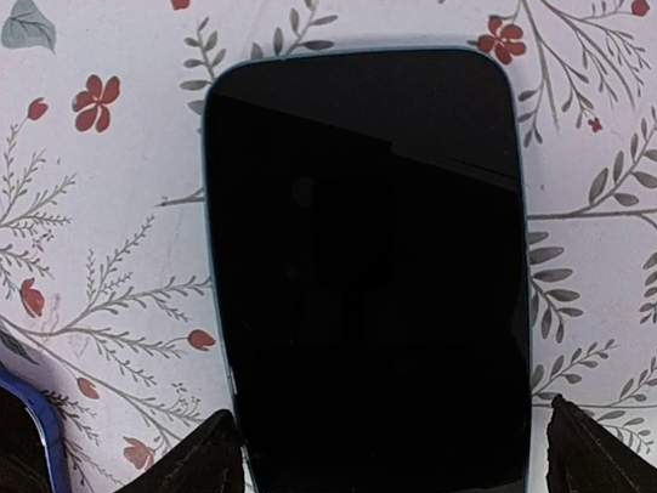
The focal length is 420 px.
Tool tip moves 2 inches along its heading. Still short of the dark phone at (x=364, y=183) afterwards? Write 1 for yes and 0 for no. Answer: 0
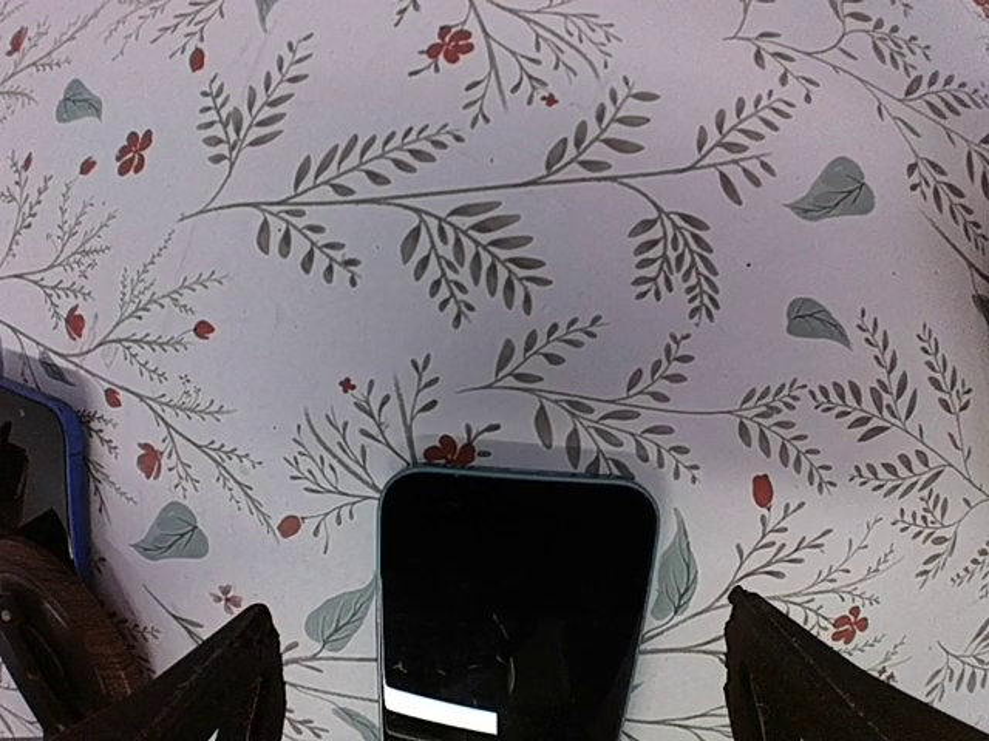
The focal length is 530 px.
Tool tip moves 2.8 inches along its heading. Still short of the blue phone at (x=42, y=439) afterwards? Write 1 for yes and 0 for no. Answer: 0
